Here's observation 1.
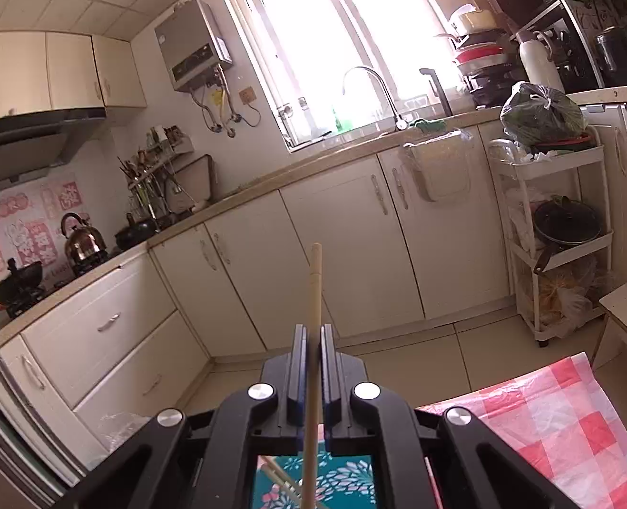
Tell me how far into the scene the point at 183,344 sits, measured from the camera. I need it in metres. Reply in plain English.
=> The image puts the point at 183,344 at a depth of 1.31 m.
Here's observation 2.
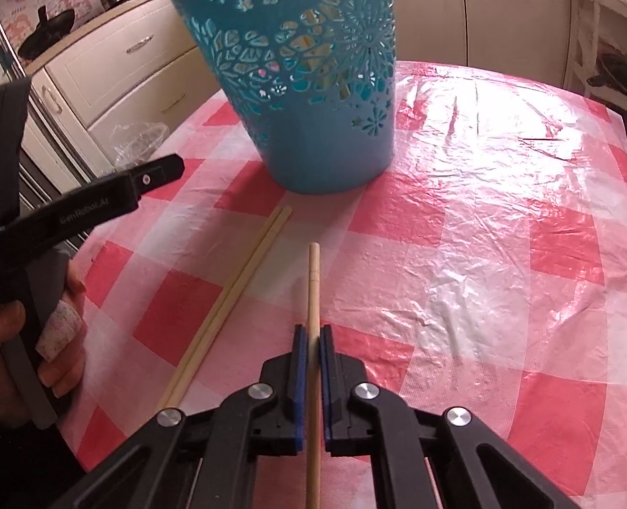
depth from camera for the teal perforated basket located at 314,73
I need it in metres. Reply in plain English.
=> Seen from the camera, the teal perforated basket located at 314,73 lies at a depth of 0.12 m.
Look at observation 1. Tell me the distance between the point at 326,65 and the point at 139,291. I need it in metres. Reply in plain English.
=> The distance separating the point at 326,65 and the point at 139,291 is roughly 1.49 m.
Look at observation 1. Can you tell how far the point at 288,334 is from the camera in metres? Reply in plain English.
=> The point at 288,334 appears at a camera distance of 1.27 m.
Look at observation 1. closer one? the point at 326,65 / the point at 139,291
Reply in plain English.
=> Looking at the point at 326,65 and the point at 139,291, what sits nearer the lens is the point at 139,291.
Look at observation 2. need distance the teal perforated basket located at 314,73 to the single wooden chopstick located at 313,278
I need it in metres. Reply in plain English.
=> The vector from the teal perforated basket located at 314,73 to the single wooden chopstick located at 313,278 has a length of 0.10 m.
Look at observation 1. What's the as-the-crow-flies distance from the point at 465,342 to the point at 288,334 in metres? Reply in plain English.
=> distance from the point at 465,342 to the point at 288,334 is roughly 0.76 m
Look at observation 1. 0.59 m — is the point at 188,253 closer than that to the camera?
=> No.
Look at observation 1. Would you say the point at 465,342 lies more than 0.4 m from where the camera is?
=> Yes.
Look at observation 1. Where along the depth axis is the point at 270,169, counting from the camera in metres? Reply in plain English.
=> The estimated depth of the point at 270,169 from the camera is 1.56 m.
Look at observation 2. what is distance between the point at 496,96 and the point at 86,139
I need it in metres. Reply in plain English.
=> The straight-line distance between the point at 496,96 and the point at 86,139 is 1.18 m.
